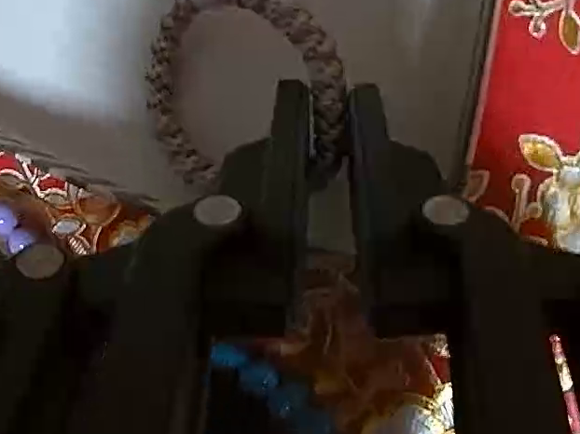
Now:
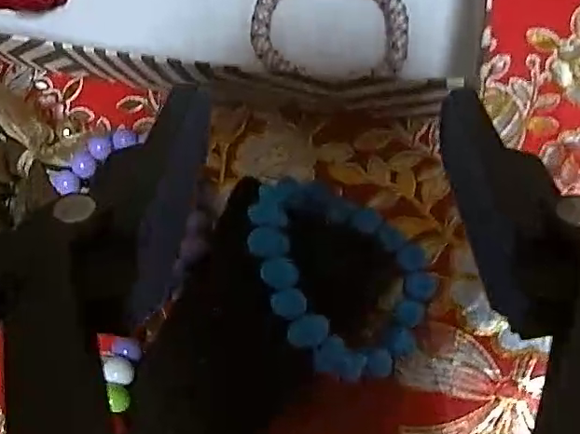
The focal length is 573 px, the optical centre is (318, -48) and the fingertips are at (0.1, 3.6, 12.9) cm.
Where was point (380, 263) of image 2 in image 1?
[275, 429]
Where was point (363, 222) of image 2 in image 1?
[254, 381]
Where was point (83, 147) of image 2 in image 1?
out of view
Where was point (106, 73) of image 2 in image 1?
out of view
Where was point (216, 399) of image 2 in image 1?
out of view
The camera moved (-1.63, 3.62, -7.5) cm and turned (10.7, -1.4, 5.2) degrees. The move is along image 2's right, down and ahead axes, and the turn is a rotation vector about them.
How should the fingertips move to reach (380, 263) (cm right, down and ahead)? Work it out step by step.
In image 1: (275, 429)
Lens distortion: too large to triangulate
Estimated depth ≈ 14.8 cm
Right of the camera ≈ 1.8 cm
Down from the camera ≈ 9.0 cm
From the fingertips = (right, down, depth) - fingertips = (1.8, 9.0, 14.8) - (0.1, 3.6, 12.9) = (1.7, 5.4, 1.9) cm
Between the fingers? no
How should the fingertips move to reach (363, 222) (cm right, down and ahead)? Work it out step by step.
In image 1: (254, 381)
Lens distortion: too large to triangulate
Estimated depth ≈ 15.8 cm
Right of the camera ≈ 1.3 cm
Down from the camera ≈ 8.1 cm
From the fingertips = (right, down, depth) - fingertips = (1.3, 8.1, 15.8) - (0.1, 3.6, 12.9) = (1.2, 4.5, 2.9) cm
Between the fingers? no
